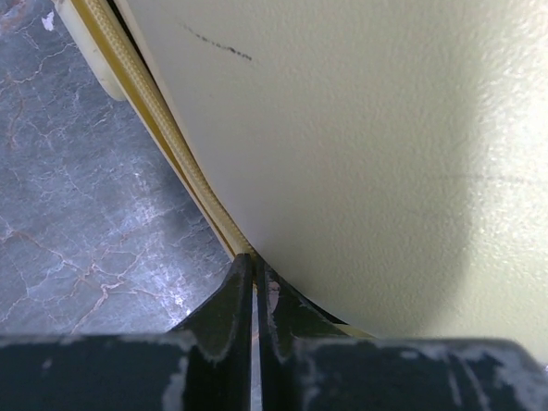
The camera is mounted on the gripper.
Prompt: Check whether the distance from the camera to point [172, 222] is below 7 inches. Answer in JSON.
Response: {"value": false}

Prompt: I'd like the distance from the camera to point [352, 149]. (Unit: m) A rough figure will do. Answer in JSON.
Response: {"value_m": 0.09}

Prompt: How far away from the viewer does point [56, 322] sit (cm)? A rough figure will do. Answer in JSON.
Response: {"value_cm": 25}

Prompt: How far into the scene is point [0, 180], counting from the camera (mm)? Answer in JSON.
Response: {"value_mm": 232}

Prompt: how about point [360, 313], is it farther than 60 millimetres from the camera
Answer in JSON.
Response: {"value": true}

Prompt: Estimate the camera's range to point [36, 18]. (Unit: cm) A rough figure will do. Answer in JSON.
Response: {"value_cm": 22}

